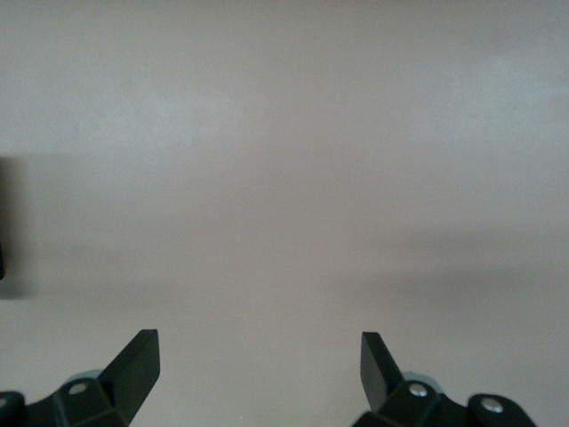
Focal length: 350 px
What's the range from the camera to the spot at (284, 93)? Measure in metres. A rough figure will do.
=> Estimated at 0.54 metres.
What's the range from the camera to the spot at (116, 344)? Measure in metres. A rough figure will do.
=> Estimated at 0.62 metres.
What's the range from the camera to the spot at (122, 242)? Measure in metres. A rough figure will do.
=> Estimated at 0.59 metres.
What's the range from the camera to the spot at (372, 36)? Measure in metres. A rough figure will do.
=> Estimated at 0.52 metres.
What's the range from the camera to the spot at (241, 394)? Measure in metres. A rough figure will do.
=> Estimated at 0.62 metres.
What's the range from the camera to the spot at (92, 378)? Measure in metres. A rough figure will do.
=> Estimated at 0.11 metres.
